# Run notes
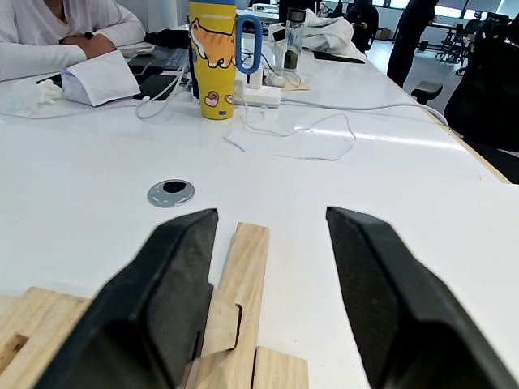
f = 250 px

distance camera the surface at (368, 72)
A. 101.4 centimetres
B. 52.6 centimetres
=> A.
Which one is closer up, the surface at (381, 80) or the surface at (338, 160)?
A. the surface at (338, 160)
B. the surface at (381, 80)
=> A.
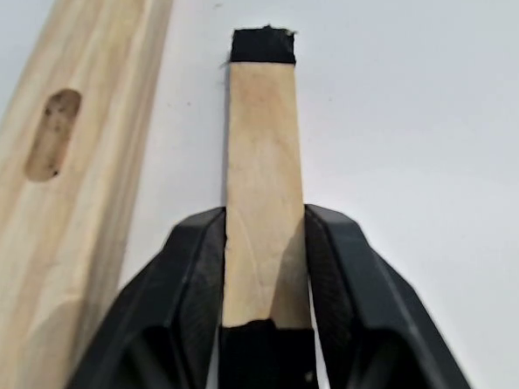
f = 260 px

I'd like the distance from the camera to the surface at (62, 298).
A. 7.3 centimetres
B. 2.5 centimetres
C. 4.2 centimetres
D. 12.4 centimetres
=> A.
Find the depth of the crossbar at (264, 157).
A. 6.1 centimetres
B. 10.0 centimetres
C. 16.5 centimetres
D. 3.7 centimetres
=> B.
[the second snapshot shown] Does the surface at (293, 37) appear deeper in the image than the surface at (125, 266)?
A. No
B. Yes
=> B.
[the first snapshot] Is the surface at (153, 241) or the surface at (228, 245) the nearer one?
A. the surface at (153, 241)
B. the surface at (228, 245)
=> A.
